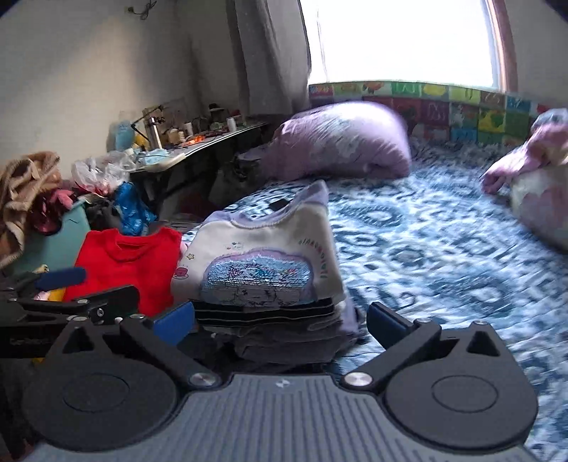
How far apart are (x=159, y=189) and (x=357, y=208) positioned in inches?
37.86

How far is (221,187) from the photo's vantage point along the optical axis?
67.33 inches

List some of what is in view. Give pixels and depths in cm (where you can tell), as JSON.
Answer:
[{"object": "blue plastic bag", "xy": [131, 210], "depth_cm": 113.5}, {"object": "brown fuzzy garment", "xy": [25, 188]}, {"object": "teal bin", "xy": [60, 245], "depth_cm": 79.3}]

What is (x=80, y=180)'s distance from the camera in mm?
963

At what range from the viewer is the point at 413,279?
524 millimetres

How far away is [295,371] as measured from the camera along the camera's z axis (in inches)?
15.11

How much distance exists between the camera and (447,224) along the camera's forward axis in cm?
67.8

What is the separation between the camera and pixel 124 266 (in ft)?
1.25

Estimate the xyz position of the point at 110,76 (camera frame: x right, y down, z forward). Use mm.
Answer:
(-1095, -1049, 1182)

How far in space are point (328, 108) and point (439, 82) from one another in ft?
2.23

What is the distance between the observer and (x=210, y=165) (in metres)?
2.08

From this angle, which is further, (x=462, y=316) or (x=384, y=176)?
(x=384, y=176)

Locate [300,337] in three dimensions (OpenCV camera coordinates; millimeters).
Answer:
(28, 137, 357)

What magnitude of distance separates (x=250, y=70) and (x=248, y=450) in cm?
182.3

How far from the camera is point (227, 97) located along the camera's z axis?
1720 millimetres

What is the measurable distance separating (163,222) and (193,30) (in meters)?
1.55

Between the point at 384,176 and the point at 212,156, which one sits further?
the point at 212,156
